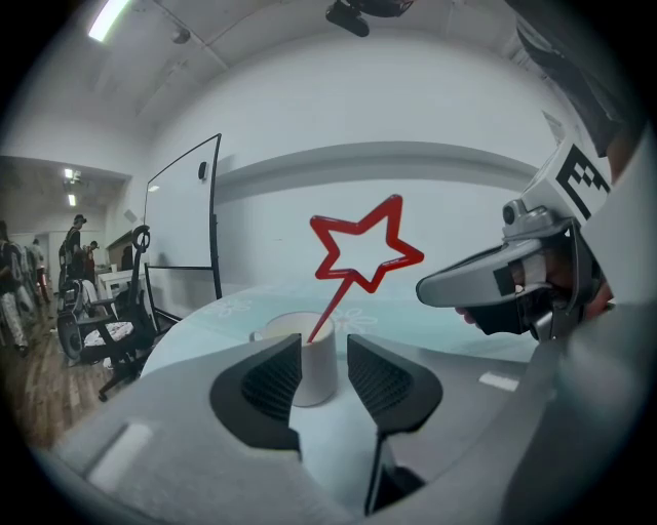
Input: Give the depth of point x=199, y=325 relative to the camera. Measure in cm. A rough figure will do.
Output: ~32 cm
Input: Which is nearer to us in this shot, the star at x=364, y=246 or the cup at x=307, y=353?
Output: the cup
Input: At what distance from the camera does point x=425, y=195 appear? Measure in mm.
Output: ~818 mm
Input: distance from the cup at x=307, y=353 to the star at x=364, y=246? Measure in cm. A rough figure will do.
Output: ~84 cm
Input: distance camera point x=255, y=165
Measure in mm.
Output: ~883 mm
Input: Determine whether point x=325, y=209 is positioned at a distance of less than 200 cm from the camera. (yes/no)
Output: yes
